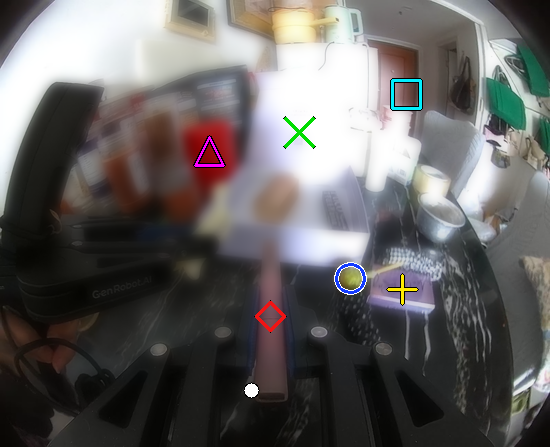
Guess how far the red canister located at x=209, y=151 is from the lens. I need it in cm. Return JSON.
{"estimate_cm": 33.7}
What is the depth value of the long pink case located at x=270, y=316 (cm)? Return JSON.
{"estimate_cm": 10.3}
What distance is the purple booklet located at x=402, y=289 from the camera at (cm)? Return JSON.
{"estimate_cm": 21.2}
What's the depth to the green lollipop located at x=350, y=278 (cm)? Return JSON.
{"estimate_cm": 22.6}
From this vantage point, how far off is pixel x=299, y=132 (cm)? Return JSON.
{"estimate_cm": 41.7}
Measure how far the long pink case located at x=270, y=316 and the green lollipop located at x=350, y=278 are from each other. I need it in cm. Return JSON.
{"estimate_cm": 15.3}
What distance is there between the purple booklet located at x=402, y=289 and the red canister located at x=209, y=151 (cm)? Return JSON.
{"estimate_cm": 35.9}
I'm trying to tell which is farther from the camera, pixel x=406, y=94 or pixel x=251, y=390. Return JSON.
{"estimate": "pixel x=406, y=94"}
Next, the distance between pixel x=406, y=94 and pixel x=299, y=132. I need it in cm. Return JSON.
{"estimate_cm": 375.9}
